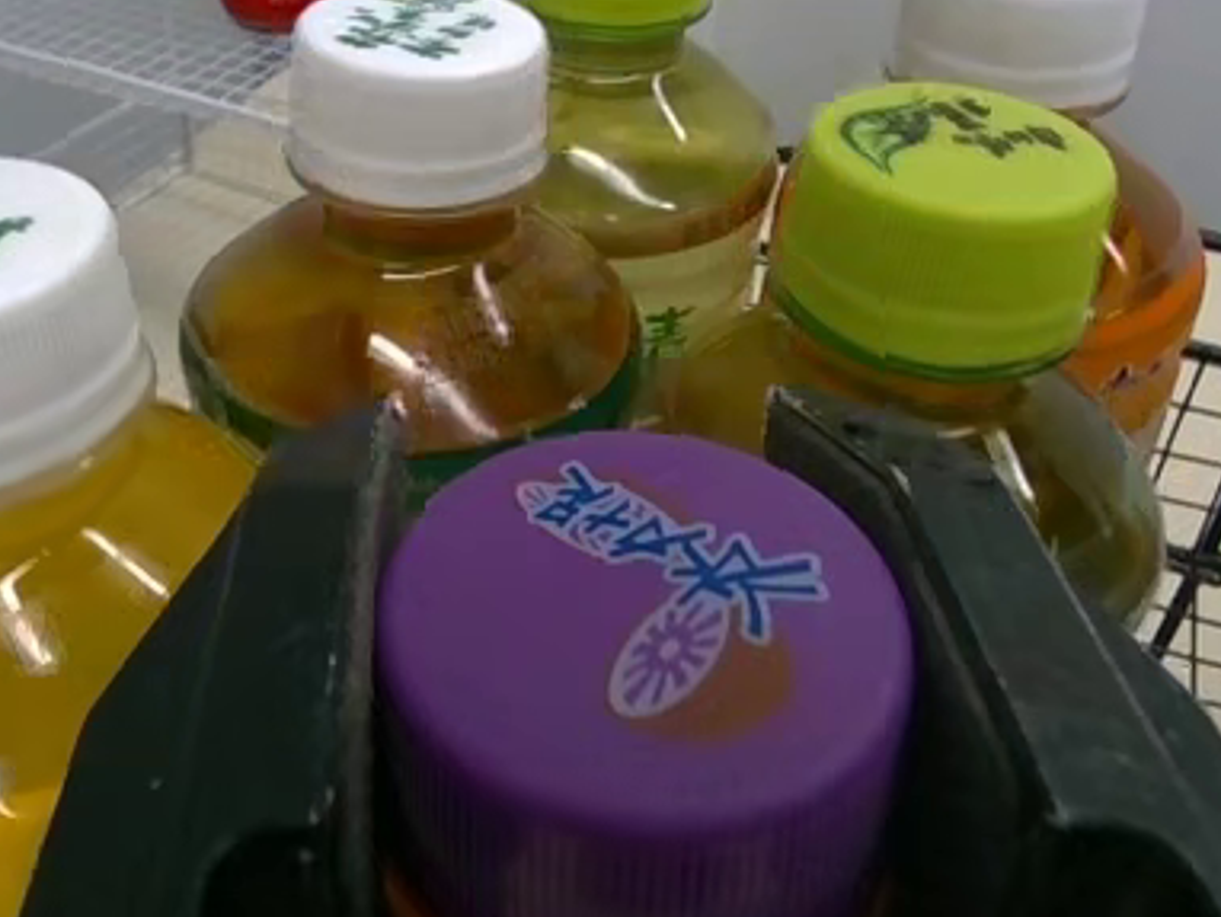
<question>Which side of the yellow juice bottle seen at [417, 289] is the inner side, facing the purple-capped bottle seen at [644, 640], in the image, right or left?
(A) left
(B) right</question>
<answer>B</answer>
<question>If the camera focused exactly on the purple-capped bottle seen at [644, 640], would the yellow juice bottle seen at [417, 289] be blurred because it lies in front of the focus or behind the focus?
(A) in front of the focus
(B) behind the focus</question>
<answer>B</answer>
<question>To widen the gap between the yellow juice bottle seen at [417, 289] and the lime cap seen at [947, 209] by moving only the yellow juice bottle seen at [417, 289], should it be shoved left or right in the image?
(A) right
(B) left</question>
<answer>B</answer>
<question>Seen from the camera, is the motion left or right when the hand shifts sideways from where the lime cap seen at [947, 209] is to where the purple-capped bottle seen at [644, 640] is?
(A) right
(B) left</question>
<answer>B</answer>
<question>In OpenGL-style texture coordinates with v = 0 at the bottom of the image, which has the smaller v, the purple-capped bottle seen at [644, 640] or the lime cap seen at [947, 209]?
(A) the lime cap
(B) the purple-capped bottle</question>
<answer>B</answer>
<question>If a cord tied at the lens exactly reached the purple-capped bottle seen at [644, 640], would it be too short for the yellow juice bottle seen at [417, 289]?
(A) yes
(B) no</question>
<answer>A</answer>
